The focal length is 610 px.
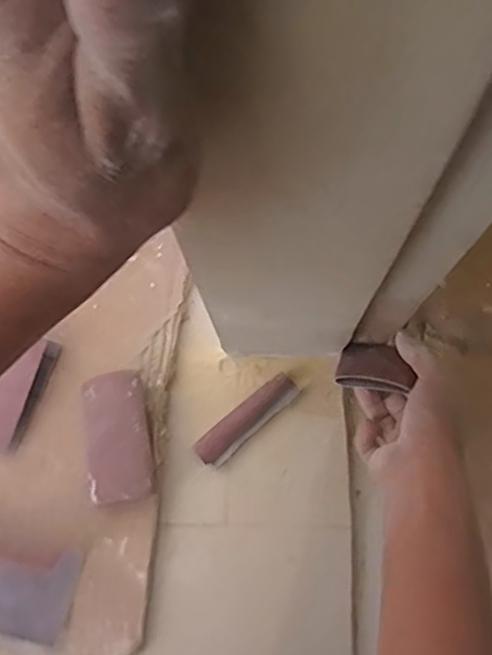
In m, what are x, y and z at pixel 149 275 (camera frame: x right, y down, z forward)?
(-0.087, -0.047, 0.553)

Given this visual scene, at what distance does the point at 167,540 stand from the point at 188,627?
0.07 metres

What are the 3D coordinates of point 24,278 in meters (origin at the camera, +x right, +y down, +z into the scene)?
(-0.061, -0.014, 0.170)

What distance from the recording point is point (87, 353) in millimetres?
544

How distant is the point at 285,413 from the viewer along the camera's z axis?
1.720 ft

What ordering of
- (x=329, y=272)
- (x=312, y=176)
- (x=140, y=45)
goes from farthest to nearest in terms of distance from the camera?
(x=329, y=272)
(x=312, y=176)
(x=140, y=45)

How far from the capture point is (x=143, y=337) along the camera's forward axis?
0.54 m

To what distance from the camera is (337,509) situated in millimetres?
501

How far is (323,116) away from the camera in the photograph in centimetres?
16.0

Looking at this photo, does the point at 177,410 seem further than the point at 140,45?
Yes

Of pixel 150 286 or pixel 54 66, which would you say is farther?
pixel 150 286

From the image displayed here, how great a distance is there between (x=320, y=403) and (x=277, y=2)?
0.43m

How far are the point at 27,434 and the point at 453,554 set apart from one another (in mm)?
357

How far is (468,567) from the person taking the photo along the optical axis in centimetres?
33.7

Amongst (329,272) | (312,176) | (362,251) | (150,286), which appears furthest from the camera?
(150,286)

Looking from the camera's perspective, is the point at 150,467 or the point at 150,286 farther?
the point at 150,286

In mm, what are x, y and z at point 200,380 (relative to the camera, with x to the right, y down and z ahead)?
(-40, 46, 536)

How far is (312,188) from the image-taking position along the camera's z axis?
207 millimetres

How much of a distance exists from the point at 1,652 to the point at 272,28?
0.52m

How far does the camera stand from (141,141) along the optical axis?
13.4cm

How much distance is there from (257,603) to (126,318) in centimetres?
26.3

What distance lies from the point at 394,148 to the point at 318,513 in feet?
1.26

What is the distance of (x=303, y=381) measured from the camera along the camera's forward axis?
1.745 ft
